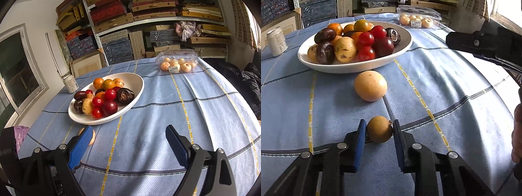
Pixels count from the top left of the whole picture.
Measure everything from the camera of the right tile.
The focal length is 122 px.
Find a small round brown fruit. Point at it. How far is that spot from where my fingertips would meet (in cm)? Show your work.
Where the fingertips would meet: pixel (379, 123), depth: about 13.1 cm
Small round brown fruit: pixel (379, 129), depth: about 11.5 cm
Ahead = object depth - fingertip depth = 11.5 - 13.1 = -1.6 cm
Right of the fingertips: about 0.0 cm
Down from the fingertips: about 0.2 cm
Total distance = sqrt(ahead^2 + right^2 + down^2) = sqrt((-1.6)^2 + 0.0^2 + 0.2^2) = 1.6 cm
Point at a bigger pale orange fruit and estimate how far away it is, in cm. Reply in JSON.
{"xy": [370, 85], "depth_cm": 14.9}
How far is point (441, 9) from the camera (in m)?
1.095
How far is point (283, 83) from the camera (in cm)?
19.2
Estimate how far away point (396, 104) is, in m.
0.163
